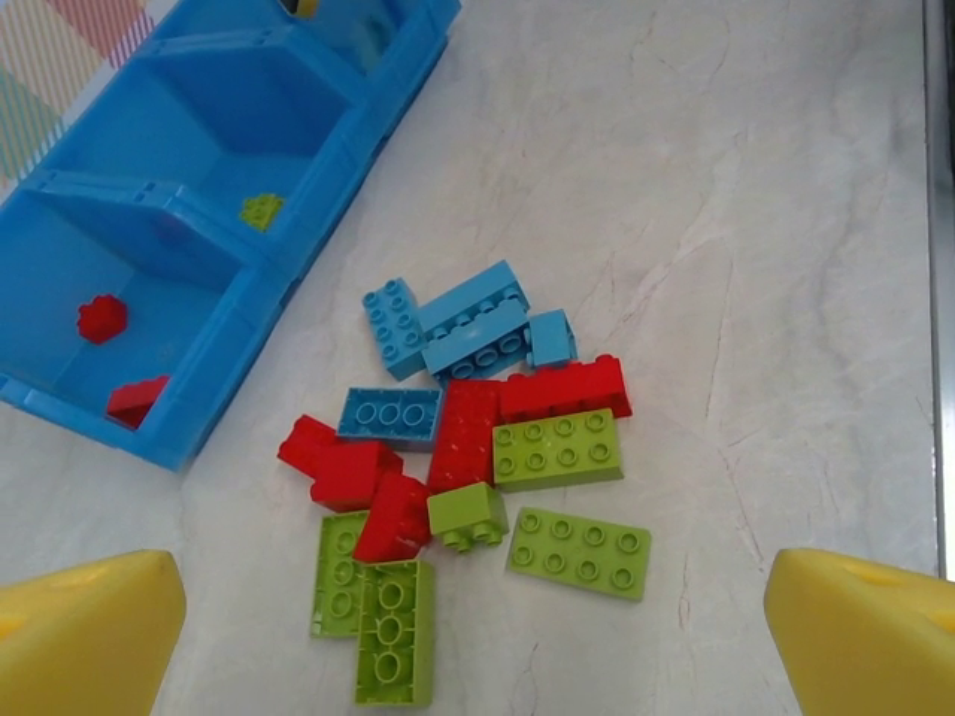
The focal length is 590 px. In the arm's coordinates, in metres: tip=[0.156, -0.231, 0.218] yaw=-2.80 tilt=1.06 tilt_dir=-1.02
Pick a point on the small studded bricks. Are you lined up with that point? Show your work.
Small studded bricks: pixel (555, 448)
Going straight down, the gripper lands at: (640, 674)
Error right in the picture ≈ -0.022 m
Error up in the picture ≈ 0.101 m
Picture right, in the arm's axes = (cos(yaw), sin(yaw)) = (cos(-2.80), sin(-2.80)) = (-0.942, -0.335)
Picture up, in the arm's axes = (-sin(yaw), cos(yaw)) = (0.335, -0.942)
Move = error right × picture right + error up × picture up = -0.022 × (-0.942, -0.335) + 0.101 × (0.335, -0.942) = (0.055, -0.088) m
New position = tip + move = (0.156, -0.231) + (0.055, -0.088) = (0.211, -0.319) m
Length of the move = √(0.055² + (-0.088)²) = 0.104 m
Lined up (within 0.02 m)? 0.104 ≥ 0.02, so no
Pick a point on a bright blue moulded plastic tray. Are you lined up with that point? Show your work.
Bright blue moulded plastic tray: pixel (246, 351)
Going straight down, the gripper lands at: (640, 674)
Error right in the picture ≈ -0.233 m
Error up in the picture ≈ 0.206 m
Picture right, in the arm's axes = (cos(yaw), sin(yaw)) = (cos(-2.80), sin(-2.80)) = (-0.942, -0.335)
Picture up, in the arm's axes = (-sin(yaw), cos(yaw)) = (0.335, -0.942)
Move = error right × picture right + error up × picture up = -0.233 × (-0.942, -0.335) + 0.206 × (0.335, -0.942) = (0.288, -0.116) m
New position = tip + move = (0.156, -0.231) + (0.288, -0.116) = (0.444, -0.347) m
Length of the move = √(0.288² + (-0.116)²) = 0.310 m
Lined up (within 0.02 m)? 0.310 ≥ 0.02, so no
